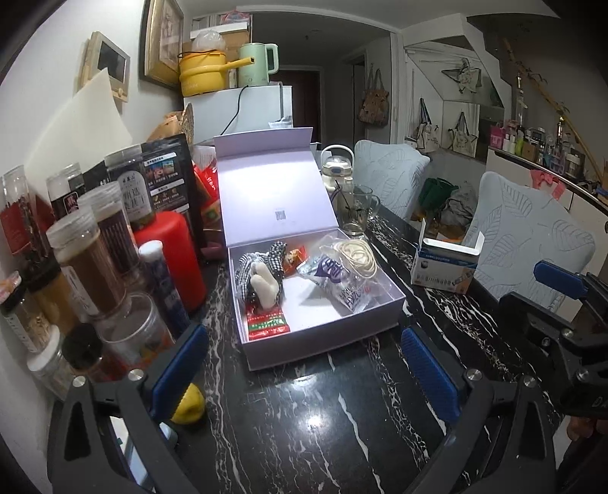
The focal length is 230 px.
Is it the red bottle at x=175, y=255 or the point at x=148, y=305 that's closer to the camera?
The point at x=148, y=305
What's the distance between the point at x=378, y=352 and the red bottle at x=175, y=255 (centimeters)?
About 31.2 cm
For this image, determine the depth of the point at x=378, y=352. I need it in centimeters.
About 28.4 cm
